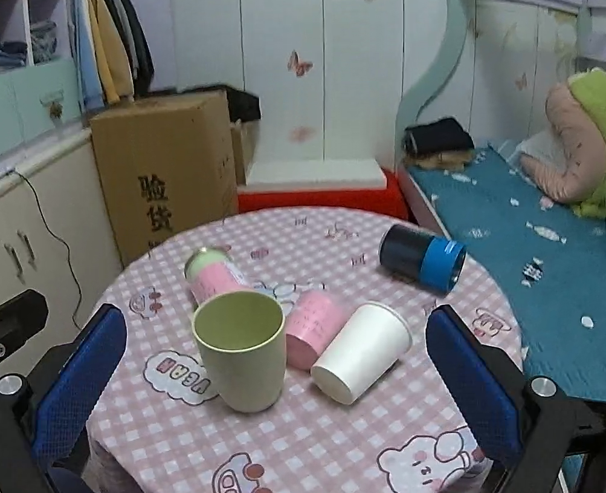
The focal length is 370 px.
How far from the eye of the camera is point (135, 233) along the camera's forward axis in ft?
4.360

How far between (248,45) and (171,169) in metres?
0.847

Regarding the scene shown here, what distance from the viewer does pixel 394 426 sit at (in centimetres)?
32.0

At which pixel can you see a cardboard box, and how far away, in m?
[165, 173], 1.189 m

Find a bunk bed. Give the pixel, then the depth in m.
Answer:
(576, 270), 0.923 m

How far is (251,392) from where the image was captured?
0.314m

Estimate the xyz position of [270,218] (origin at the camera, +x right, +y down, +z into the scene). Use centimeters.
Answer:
(-5.9, -5.1, 68.8)

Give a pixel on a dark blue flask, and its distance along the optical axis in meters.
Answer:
(422, 261), 0.474 meters

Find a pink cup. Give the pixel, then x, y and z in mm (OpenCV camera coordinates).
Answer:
(314, 331), at (12, 85, 371)

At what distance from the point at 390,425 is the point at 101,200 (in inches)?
50.54

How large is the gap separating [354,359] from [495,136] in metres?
1.942

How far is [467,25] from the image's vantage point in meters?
1.517

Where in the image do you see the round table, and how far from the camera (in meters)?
[334, 470], 0.284 meters

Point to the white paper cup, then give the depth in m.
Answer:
(361, 352), 0.335 m

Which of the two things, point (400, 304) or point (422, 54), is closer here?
point (400, 304)

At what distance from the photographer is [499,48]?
1.565m

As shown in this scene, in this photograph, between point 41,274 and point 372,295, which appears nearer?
point 372,295

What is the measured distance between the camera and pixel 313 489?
26.8cm

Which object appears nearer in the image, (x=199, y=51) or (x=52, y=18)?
(x=52, y=18)

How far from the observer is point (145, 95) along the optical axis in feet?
5.164

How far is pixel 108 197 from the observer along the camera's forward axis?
4.090 ft

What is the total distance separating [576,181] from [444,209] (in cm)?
59.9

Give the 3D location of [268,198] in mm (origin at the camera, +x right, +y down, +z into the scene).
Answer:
(-150, -208, 1620)
